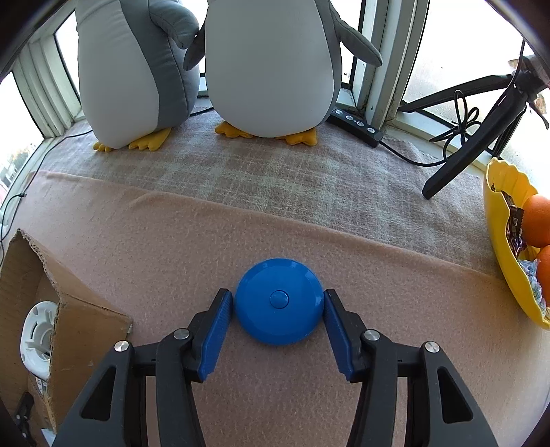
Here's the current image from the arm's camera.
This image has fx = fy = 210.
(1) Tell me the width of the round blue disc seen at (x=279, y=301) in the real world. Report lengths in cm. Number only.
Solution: 4.9
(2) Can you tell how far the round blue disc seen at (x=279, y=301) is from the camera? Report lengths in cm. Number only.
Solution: 10.9
